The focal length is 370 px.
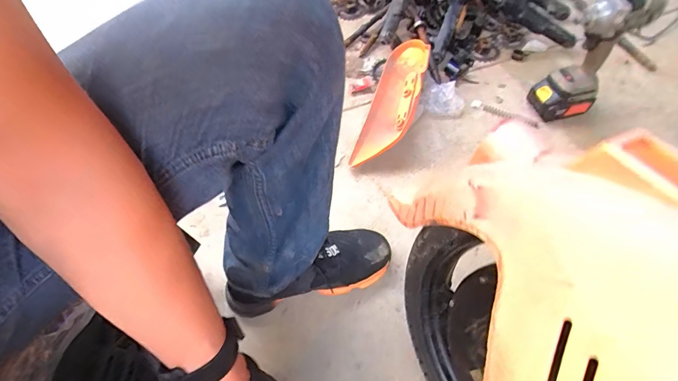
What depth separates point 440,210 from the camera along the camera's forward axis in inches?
13.83

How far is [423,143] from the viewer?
2.589ft

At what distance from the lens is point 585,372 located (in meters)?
0.227

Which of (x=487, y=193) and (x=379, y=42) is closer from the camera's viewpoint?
(x=487, y=193)

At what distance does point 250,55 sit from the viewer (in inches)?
8.81

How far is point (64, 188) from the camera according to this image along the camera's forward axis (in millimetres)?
215

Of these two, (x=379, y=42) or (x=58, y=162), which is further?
(x=379, y=42)

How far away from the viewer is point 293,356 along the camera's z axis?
1.849 feet

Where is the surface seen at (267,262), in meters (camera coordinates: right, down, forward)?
(-0.085, 0.085, 0.437)

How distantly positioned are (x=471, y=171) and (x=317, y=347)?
1.258 ft

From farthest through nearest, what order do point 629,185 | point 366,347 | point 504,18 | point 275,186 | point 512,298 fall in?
1. point 504,18
2. point 366,347
3. point 275,186
4. point 512,298
5. point 629,185

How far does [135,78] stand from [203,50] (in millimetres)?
51

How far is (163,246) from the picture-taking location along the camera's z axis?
0.257m

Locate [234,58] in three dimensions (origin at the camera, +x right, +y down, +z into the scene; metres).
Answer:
(-0.064, -0.081, 0.224)

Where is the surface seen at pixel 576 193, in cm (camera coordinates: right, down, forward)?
(16.4, 0.2, 25.2)

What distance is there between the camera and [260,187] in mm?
338

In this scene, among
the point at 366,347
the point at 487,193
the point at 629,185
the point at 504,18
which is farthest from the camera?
the point at 504,18

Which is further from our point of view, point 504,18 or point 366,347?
point 504,18

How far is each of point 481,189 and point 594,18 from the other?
0.554 metres

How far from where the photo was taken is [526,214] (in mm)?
270

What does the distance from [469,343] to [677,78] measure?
1.037m

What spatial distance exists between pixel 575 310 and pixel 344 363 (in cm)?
39.7

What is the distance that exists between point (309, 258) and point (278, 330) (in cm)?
17.6
